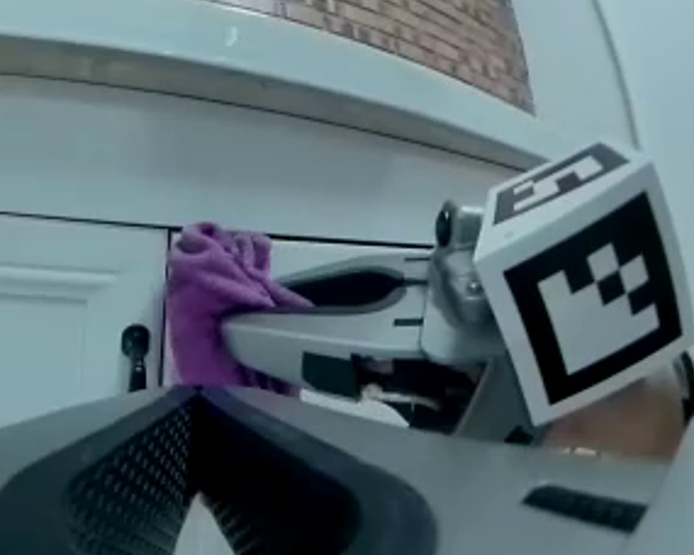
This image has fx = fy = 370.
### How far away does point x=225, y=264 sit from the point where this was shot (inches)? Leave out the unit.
6.9

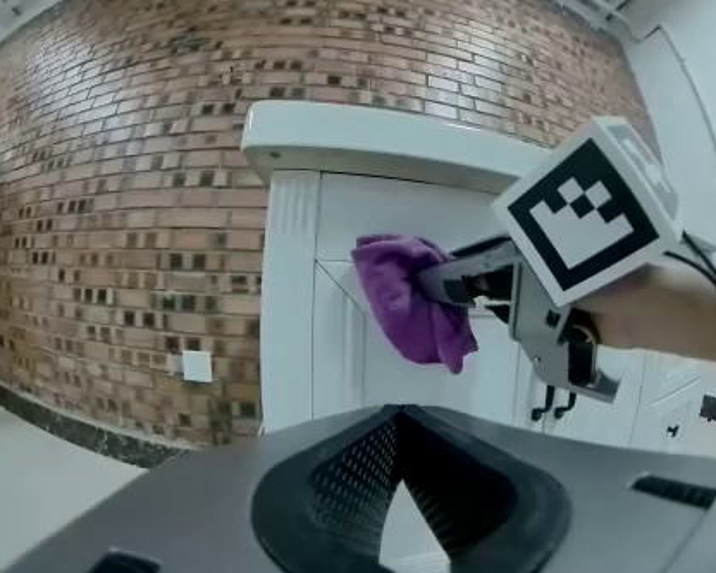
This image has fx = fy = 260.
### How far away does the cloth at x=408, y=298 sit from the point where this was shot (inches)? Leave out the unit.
8.4

